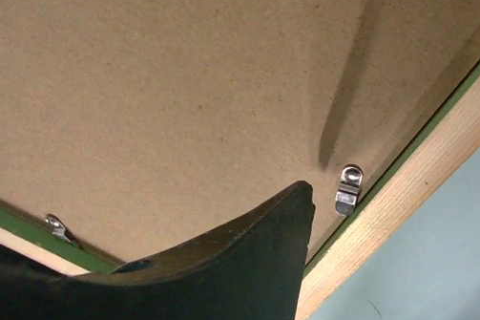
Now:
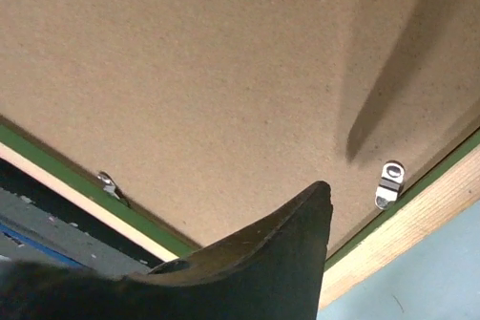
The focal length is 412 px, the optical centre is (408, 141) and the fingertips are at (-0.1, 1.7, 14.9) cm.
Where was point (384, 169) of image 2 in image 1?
[342, 174]
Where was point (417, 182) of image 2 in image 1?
[377, 182]
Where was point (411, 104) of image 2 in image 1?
[362, 105]
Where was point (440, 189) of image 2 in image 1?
[398, 185]
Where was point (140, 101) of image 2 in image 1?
[89, 132]
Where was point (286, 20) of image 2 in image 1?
[234, 34]
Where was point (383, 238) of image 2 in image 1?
[349, 243]
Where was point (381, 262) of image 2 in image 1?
[349, 269]
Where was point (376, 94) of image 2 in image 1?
[327, 98]
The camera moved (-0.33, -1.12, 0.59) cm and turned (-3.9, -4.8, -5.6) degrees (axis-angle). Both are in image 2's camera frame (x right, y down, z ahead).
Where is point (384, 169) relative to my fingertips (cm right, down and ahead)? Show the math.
Match in image 1: (342, 174)
Lens distortion: small
With the camera's turn undone = (342, 174) rotated by (3.9, 4.8, 5.6) degrees = (376, 141)
Shift in y = 141 - 169 = -28 px
Pixels from centre = 141 - 141 = 0 px
Depth = (focal length * move down - pixels from centre * move ahead) / shift = (412 * (-1.12) - 0 * 0.59) / (-28) = (-461.44 - 0) / (-28) = -461.44 / (-28) = 16.5 cm
Right of the camera = (x - centre x) * depth / focal length = (384 - 408) * 16.5 / 412 = -1.0 cm
Down from the camera = (y - centre y) * depth / focal length = (169 - 141) * 16.5 / 412 = 1.1 cm
From the fingertips = (right, down, depth) - fingertips = (-1.0, 1.1, 16.5) - (-0.1, 1.7, 14.9) = (-0.9, -0.6, 1.6) cm
Between the fingers? maybe
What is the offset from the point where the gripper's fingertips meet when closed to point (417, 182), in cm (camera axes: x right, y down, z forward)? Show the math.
Match in image 1: (377, 182)
Lens distortion: small
With the camera's turn undone = (377, 182) rotated by (3.9, 4.8, 5.6) degrees = (409, 152)
Shift in y = 152 - 182 = -30 px
Pixels from centre = 152 - 141 = 11 px
Depth = (focal length * move down - pixels from centre * move ahead) / shift = (412 * (-1.12) - 11 * 0.59) / (-30) = (-461.44 - 6.49) / (-30) = -467.93 / (-30) = 15.6 cm
Right of the camera = (x - centre x) * depth / focal length = (417 - 408) * 15.6 / 412 = 0.3 cm
Down from the camera = (y - centre y) * depth / focal length = (182 - 141) * 15.6 / 412 = 1.6 cm
From the fingertips = (right, down, depth) - fingertips = (0.3, 1.6, 15.6) - (-0.1, 1.7, 14.9) = (0.4, -0.1, 0.7) cm
Between the fingers? maybe
